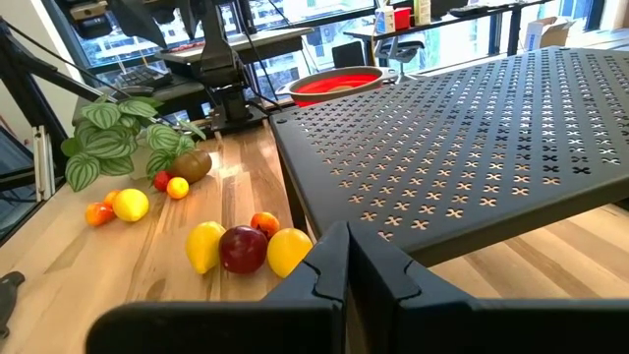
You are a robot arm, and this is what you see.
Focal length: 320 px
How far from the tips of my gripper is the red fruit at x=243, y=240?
218 millimetres

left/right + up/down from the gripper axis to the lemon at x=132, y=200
left: 283 millimetres; down: 133 millimetres

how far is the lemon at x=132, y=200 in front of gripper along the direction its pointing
318 millimetres

